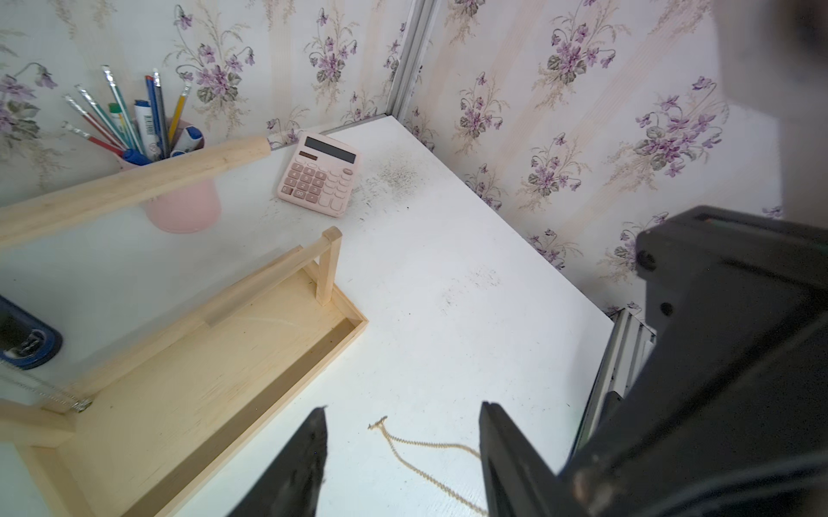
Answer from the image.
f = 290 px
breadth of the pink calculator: 120mm.
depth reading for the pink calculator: 531mm.
